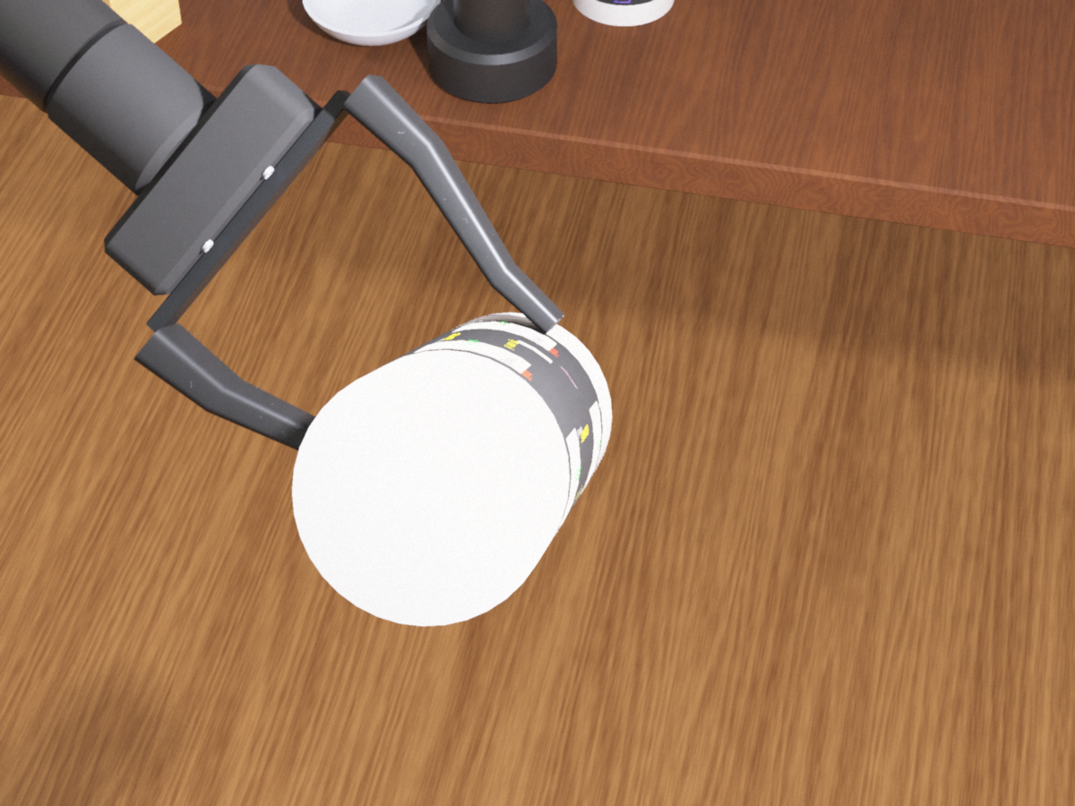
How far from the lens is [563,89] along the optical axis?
124.5 cm

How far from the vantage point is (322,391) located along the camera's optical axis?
2.242m

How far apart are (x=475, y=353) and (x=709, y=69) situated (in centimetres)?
65.0

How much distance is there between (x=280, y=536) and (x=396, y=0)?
90.6 centimetres

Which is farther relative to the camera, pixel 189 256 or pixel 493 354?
pixel 189 256

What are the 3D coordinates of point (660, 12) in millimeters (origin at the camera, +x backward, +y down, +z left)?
(-1292, -237, -75)

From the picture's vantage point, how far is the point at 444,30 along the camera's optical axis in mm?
1226

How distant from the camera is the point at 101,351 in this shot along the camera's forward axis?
228.3 cm

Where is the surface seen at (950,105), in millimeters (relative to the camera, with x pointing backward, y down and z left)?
(-1235, -173, -240)

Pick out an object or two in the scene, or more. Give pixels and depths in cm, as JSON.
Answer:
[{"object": "bottle", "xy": [451, 468], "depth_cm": 60.7}]

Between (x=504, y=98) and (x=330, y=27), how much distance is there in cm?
11.4

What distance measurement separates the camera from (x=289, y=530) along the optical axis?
6.920ft

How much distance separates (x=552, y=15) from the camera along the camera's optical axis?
123.9 centimetres

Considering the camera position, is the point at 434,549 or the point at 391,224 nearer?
the point at 434,549

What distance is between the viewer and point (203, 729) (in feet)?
6.380

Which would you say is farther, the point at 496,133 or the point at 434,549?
the point at 496,133

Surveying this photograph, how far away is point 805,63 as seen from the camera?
1.262 metres

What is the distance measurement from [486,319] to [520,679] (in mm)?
1255
